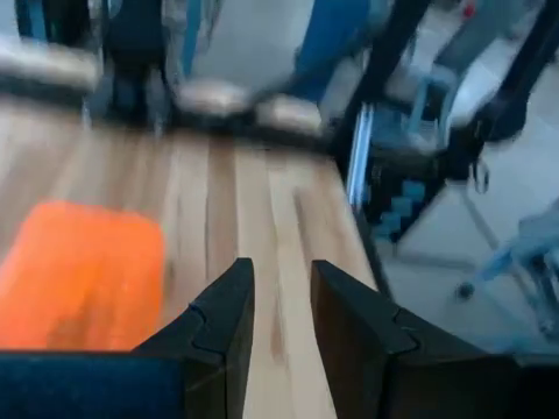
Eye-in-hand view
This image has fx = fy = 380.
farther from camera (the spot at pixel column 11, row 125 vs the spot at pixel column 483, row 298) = spot at pixel column 483, row 298
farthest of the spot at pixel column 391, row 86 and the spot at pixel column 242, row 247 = spot at pixel column 391, row 86
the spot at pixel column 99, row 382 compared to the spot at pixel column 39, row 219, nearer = spot at pixel column 99, row 382
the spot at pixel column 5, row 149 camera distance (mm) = 484
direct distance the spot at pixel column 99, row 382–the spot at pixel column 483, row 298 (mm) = 2187
